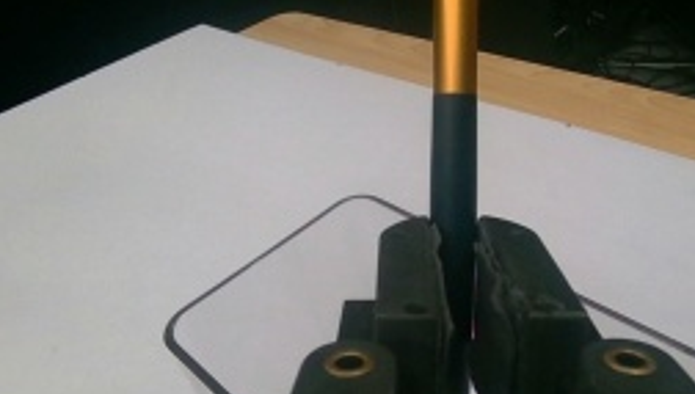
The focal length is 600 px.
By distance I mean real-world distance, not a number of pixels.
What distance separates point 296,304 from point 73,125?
0.381 metres

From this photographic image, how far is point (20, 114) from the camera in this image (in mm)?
505

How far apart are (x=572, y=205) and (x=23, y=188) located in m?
0.340

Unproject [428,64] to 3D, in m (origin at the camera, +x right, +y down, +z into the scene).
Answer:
(0.067, -0.108, 0.493)

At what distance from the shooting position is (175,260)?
319mm

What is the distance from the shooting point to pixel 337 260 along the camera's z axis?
155mm

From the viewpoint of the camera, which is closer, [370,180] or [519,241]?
[519,241]

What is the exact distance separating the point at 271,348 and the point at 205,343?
16mm

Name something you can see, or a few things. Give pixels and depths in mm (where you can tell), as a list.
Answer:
- gold ferrule (453, 37): 88 mm
- black handle (456, 274)

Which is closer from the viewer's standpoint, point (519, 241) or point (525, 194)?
point (519, 241)

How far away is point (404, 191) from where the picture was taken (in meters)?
0.331

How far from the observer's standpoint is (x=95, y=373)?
0.264m

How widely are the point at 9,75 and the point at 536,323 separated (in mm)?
1120

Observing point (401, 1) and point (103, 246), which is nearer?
point (103, 246)

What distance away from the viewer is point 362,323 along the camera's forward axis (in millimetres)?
83

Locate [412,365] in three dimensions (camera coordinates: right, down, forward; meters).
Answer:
(0.008, 0.020, 0.070)

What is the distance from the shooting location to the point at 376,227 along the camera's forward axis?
0.156 meters

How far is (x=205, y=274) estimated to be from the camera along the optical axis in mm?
304
